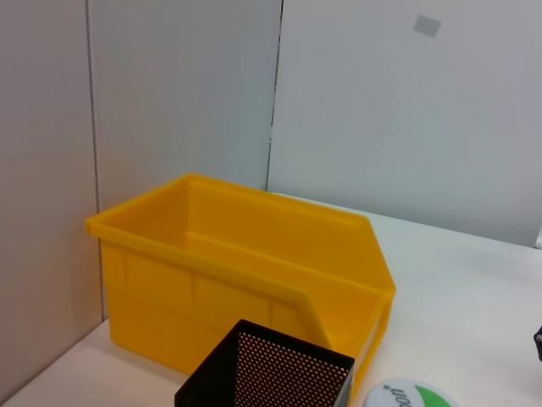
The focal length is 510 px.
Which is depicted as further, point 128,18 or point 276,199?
point 276,199

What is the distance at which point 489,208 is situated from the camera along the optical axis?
728 millimetres

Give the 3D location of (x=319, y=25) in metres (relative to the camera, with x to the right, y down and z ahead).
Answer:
(0.074, -0.244, 0.706)

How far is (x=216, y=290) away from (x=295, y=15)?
481mm

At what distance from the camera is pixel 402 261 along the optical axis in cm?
62.2

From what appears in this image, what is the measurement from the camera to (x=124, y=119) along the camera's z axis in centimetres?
43.7

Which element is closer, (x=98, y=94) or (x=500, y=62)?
(x=98, y=94)

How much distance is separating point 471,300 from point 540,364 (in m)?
0.102

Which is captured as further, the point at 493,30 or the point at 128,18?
the point at 493,30

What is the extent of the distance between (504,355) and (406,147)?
0.338 meters

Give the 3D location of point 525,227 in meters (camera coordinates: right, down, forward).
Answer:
(0.361, 0.031, 0.724)

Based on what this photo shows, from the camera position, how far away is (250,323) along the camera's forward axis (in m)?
0.304

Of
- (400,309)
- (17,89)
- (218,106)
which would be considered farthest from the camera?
(218,106)

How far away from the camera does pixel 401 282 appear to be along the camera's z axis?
578 mm

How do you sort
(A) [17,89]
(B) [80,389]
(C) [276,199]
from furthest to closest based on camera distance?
1. (C) [276,199]
2. (B) [80,389]
3. (A) [17,89]

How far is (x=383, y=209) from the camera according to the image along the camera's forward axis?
2.535 feet

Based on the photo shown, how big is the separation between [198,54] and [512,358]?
0.415m

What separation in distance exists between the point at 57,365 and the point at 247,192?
21.3cm

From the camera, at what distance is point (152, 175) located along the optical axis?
49.6 centimetres

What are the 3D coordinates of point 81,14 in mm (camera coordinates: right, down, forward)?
(-129, -134, 367)

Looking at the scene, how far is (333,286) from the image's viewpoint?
0.456m

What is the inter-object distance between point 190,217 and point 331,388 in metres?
0.255

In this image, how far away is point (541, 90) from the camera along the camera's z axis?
0.657 meters
